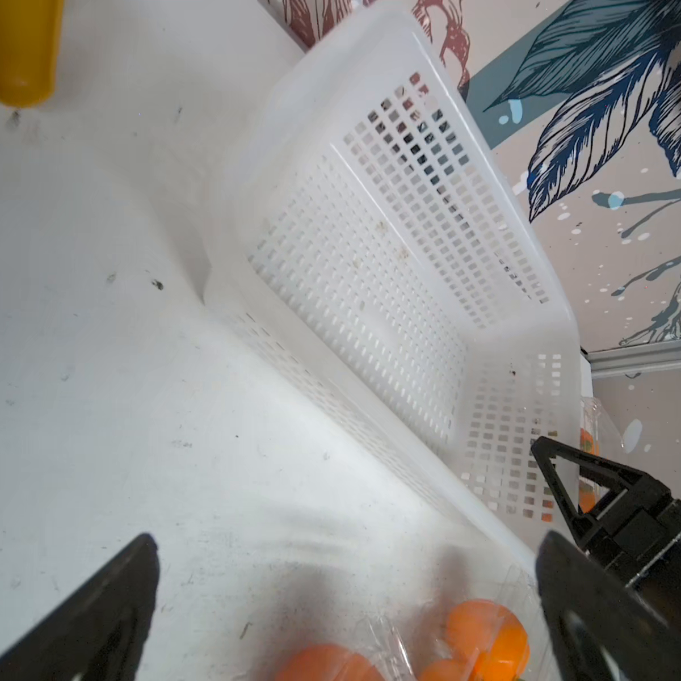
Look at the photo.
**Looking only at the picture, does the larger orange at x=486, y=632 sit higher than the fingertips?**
no

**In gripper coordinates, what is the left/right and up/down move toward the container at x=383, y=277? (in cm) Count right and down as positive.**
[+3.6, +3.2]

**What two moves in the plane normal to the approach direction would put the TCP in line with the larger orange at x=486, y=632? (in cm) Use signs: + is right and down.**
[+10.7, +23.4]

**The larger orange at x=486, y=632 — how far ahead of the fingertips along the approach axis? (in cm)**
10.1

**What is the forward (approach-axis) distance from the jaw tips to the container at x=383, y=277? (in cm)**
28.2

